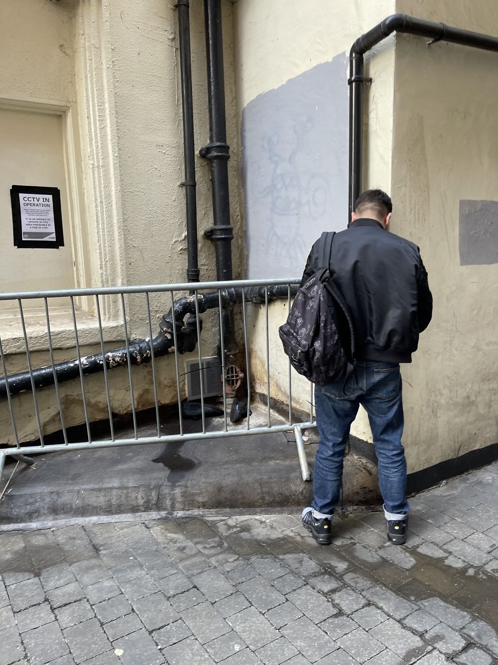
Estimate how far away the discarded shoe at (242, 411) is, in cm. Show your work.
Edges: (236, 399), (236, 423)
Actual size parallel to the image plane ≈ 23.4 cm
Apparent size = 423 − 399 = 24 px
Focal length ≈ 500 px
Distance from the camera = focal length × actual size ÷ apparent size = 500 × 23.4 ÷ 24 = 487.5 cm
